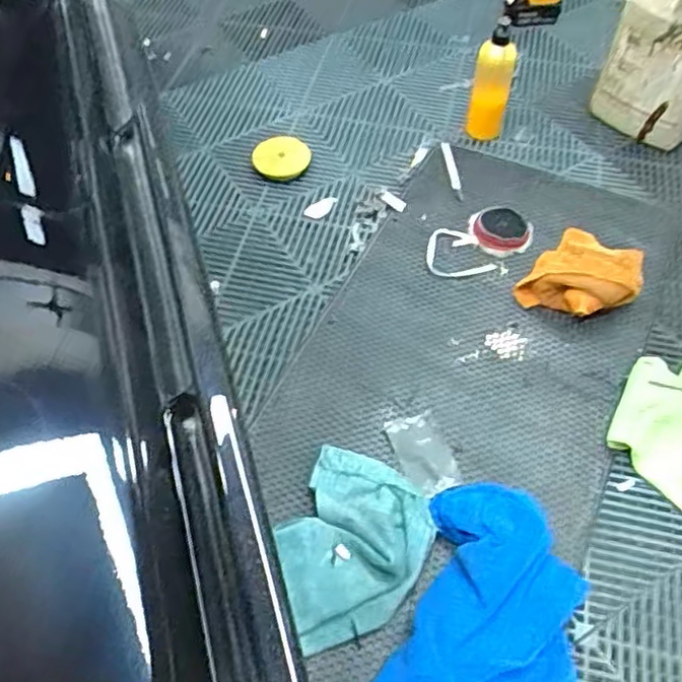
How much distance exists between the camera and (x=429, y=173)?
47.93 inches

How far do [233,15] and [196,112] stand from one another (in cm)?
40.4

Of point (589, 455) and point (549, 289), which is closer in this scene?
point (589, 455)

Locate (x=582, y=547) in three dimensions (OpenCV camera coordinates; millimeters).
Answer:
(283, 242, 811)

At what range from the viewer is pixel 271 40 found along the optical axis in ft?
5.015

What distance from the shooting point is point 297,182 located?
3.985ft

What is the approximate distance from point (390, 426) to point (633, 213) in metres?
0.585

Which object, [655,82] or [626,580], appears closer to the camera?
[626,580]

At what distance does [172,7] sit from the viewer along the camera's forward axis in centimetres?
150.9

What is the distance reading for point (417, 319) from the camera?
101.4cm

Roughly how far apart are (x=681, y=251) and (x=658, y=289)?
10.5cm

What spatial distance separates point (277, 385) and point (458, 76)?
767 mm

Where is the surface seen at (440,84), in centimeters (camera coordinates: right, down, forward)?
(19.7, -50.5, 136.2)

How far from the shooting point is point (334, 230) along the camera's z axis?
3.735ft

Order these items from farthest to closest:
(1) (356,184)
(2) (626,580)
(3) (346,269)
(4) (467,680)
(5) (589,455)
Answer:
(1) (356,184) → (3) (346,269) → (5) (589,455) → (2) (626,580) → (4) (467,680)

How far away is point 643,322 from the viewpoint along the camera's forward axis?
0.994 metres

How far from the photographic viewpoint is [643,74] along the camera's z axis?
1164 millimetres

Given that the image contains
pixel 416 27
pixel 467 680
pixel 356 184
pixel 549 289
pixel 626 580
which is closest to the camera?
pixel 467 680

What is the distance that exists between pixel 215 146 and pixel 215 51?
1.202 feet

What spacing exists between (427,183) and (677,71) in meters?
0.436

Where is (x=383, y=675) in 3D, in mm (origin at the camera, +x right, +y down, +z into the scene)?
(43, 344, 712)

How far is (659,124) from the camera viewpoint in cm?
119.4

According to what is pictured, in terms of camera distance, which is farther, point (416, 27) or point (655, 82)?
point (416, 27)
